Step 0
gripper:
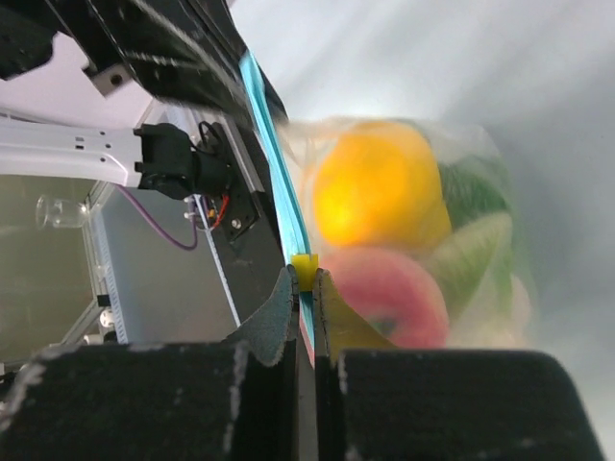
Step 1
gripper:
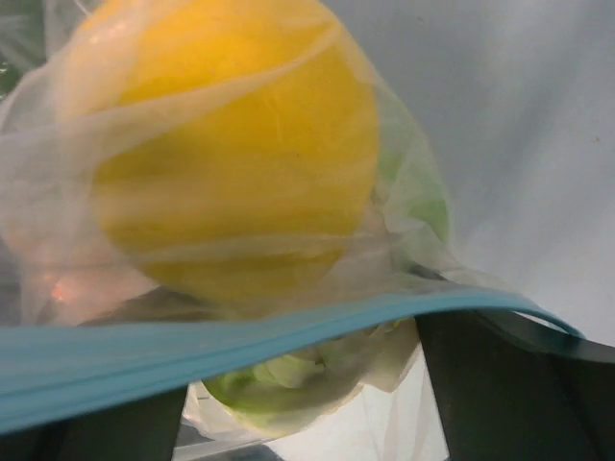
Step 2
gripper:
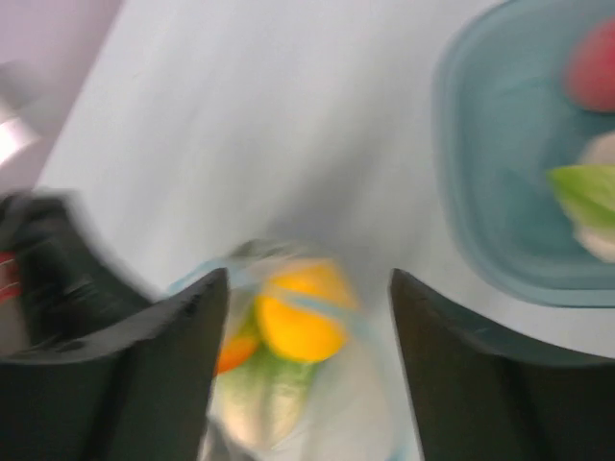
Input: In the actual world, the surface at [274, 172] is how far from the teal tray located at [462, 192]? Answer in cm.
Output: 23.1 centimetres
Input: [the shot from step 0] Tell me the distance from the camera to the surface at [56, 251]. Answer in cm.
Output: 167.6 centimetres
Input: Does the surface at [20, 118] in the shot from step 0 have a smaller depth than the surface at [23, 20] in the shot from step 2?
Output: no
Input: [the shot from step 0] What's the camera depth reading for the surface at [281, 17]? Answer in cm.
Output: 55.3 centimetres
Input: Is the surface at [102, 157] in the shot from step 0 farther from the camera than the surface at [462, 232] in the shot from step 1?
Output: yes
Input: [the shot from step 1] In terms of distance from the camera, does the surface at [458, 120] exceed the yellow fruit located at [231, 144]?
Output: yes
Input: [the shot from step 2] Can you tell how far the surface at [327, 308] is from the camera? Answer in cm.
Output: 29.6 centimetres
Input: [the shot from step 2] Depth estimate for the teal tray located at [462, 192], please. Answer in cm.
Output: 34.5 centimetres
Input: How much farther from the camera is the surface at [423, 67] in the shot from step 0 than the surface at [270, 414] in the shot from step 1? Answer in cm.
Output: 30.2 centimetres
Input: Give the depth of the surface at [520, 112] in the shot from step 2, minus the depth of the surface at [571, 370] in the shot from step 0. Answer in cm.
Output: 6.7 centimetres
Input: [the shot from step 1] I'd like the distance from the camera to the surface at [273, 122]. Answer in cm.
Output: 9.5 centimetres
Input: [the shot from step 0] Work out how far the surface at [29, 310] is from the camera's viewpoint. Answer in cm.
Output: 180.6 centimetres
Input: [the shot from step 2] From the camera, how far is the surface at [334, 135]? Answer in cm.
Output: 45.0 centimetres
